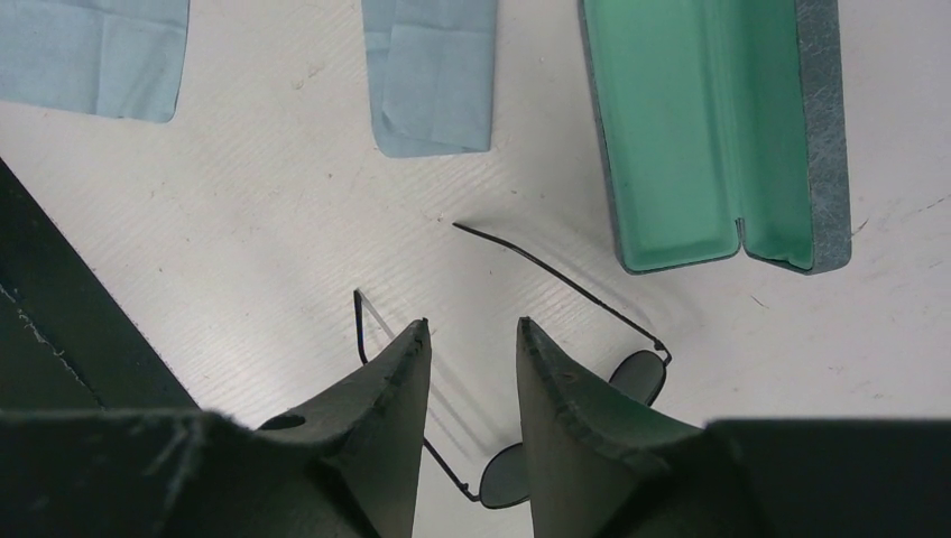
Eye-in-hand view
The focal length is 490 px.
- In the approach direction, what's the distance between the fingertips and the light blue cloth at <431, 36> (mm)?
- Approx. 198 millimeters.
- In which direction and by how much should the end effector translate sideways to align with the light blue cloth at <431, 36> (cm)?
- 2.5 centimeters left, approximately.
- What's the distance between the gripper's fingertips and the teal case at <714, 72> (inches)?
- About 8.3 inches straight-line.
